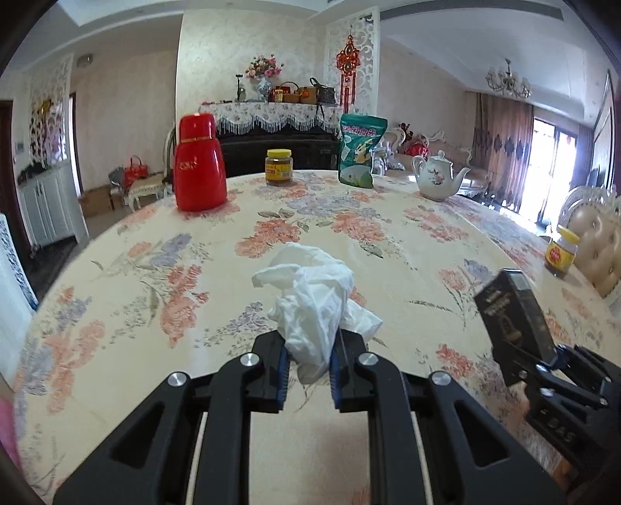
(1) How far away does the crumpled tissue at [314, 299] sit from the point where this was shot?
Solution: 8.6 cm
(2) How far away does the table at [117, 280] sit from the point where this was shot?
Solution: 28.0 cm
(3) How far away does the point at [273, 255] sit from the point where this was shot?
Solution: 36.7 cm
